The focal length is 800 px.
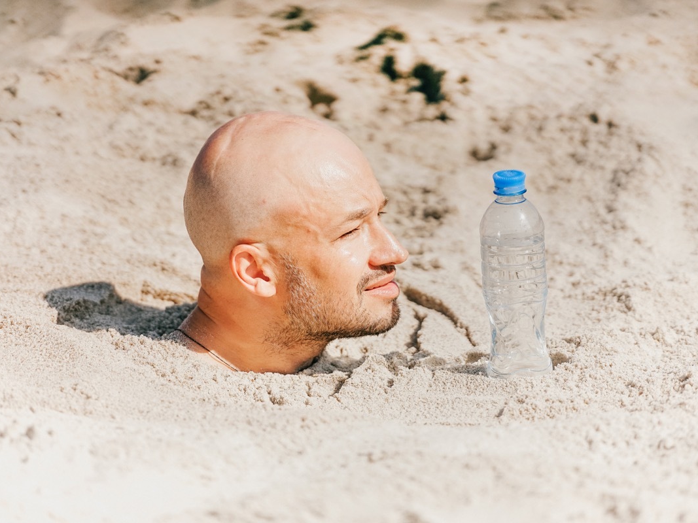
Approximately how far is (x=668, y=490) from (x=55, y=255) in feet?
8.57

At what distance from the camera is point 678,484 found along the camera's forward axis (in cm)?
172

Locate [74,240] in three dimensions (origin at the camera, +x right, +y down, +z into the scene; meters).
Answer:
(-1.21, -0.09, 3.53)

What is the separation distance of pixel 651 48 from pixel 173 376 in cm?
349

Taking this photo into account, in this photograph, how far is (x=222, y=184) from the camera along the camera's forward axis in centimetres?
249

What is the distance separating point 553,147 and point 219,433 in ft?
8.78

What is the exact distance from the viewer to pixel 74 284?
10.5 ft

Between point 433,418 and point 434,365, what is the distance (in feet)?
1.66

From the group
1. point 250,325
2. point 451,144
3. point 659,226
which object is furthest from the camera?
point 451,144

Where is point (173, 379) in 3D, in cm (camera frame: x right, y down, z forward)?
(-54, 36, 245)

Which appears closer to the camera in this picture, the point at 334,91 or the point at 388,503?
the point at 388,503

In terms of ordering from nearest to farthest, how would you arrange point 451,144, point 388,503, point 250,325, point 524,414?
1. point 388,503
2. point 524,414
3. point 250,325
4. point 451,144

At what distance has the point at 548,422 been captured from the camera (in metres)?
2.12

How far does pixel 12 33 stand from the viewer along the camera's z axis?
479 centimetres

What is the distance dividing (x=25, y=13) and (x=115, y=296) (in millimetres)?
2613

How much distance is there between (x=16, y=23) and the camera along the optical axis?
4846mm

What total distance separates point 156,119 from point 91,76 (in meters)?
0.50

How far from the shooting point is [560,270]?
341cm

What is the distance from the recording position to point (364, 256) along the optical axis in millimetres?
2625

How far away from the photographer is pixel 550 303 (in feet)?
10.5

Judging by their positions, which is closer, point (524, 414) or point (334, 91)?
point (524, 414)

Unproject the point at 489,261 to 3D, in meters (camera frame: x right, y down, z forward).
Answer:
(0.50, 0.00, 2.82)

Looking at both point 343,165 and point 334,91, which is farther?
point 334,91
